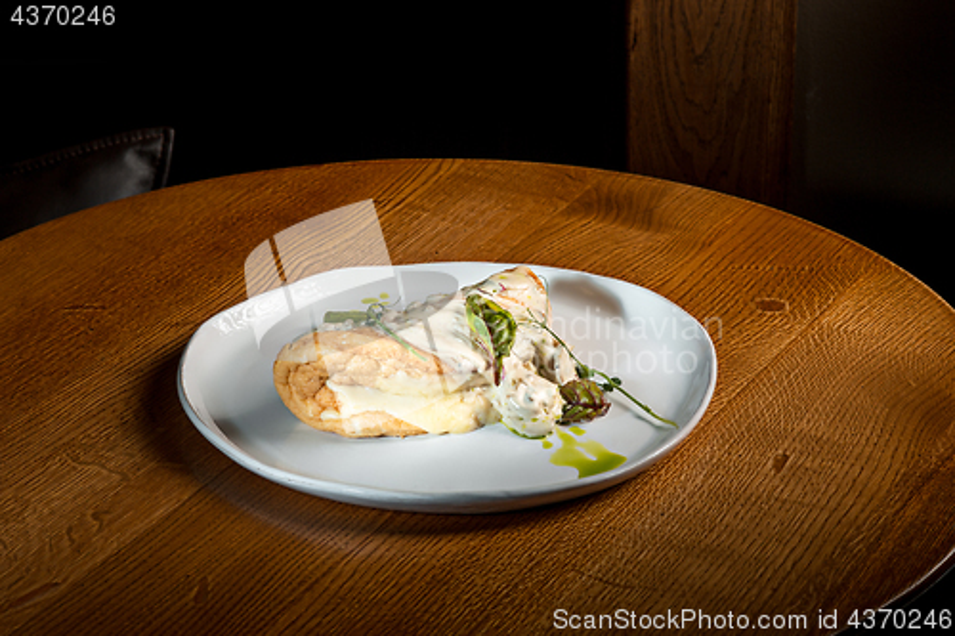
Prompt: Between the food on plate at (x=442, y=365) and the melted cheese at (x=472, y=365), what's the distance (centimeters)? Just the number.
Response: 1.6

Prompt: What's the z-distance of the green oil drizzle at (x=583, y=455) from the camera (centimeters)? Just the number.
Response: 66.4

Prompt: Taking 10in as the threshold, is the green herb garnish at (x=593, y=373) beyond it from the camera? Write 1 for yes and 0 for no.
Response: 1

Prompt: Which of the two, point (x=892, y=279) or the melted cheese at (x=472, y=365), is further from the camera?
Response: point (x=892, y=279)

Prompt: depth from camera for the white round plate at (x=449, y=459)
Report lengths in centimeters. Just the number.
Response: 66.2

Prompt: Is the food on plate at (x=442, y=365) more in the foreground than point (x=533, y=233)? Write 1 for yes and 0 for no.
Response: 1

